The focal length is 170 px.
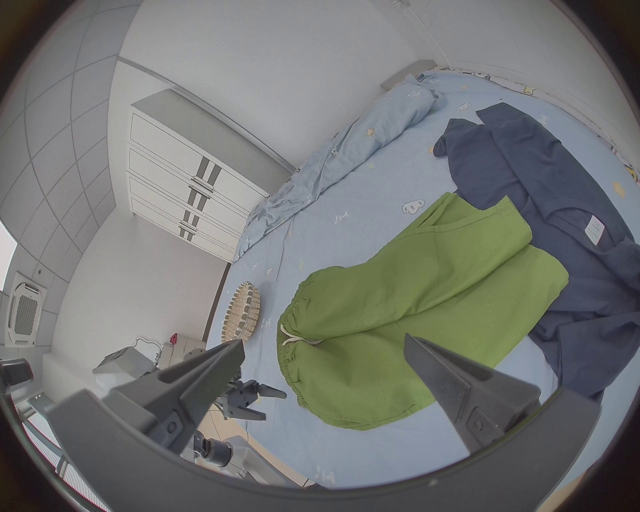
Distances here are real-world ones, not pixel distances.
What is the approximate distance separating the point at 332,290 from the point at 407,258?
152 mm

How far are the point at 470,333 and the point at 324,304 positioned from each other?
0.807ft

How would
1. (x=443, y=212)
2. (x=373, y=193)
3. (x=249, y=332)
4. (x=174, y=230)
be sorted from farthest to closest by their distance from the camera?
(x=174, y=230) → (x=249, y=332) → (x=373, y=193) → (x=443, y=212)

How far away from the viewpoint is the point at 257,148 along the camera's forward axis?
1.49 meters

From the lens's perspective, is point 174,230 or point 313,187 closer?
point 313,187

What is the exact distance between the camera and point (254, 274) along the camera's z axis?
33.70 inches

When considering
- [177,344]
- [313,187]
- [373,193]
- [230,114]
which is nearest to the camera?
[373,193]

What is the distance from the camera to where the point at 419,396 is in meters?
0.17

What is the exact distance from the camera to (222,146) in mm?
1191

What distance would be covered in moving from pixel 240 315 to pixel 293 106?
162.3 centimetres

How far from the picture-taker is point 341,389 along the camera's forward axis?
21.5cm

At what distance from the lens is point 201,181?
50.44 inches

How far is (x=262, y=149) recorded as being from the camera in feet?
4.97

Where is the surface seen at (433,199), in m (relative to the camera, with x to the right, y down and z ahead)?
(0.238, -0.119, 0.308)

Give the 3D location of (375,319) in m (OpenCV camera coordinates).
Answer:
(0.093, 0.103, 0.266)

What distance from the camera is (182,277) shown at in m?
2.50

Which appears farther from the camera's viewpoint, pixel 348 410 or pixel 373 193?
pixel 373 193

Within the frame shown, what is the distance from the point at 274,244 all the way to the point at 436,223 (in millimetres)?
711

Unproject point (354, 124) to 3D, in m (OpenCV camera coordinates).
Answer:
(0.157, -0.590, 0.649)

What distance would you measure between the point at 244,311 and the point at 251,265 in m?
0.47

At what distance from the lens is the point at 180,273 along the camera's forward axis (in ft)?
8.11

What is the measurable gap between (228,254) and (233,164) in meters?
1.40

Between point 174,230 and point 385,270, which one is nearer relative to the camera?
point 385,270
